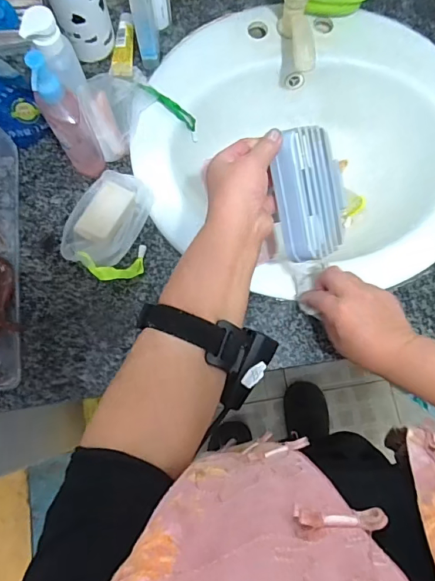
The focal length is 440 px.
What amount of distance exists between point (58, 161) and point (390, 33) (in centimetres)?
51.7

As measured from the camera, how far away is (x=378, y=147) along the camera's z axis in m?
0.678

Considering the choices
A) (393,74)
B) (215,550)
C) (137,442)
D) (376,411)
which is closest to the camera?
(215,550)

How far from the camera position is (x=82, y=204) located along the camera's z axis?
578 mm

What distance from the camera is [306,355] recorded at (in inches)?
21.90

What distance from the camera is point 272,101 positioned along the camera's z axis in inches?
27.25

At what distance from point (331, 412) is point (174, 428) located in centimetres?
105.7

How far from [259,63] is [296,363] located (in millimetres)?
431

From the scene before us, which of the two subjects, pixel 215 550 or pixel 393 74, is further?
pixel 393 74

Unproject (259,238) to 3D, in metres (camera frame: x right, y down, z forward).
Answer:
(0.035, -0.044, 0.376)

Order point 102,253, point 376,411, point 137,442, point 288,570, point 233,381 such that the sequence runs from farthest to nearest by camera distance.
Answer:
point 376,411 → point 102,253 → point 233,381 → point 137,442 → point 288,570

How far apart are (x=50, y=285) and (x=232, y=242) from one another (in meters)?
0.310

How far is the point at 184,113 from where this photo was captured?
0.618 meters

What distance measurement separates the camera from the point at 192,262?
0.349 metres

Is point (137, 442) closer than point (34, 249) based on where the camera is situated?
Yes

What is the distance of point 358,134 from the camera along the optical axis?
68.7 cm

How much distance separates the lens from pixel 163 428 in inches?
12.07

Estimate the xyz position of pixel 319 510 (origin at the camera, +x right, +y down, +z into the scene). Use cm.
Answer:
(4.9, 10.5, 21.2)

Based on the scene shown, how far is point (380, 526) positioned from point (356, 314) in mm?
272

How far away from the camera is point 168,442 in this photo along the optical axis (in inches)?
12.03

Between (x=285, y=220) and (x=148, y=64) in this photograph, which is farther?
(x=148, y=64)

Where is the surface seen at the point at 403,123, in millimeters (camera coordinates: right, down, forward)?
(272, -245, 648)

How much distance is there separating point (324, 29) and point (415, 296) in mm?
423
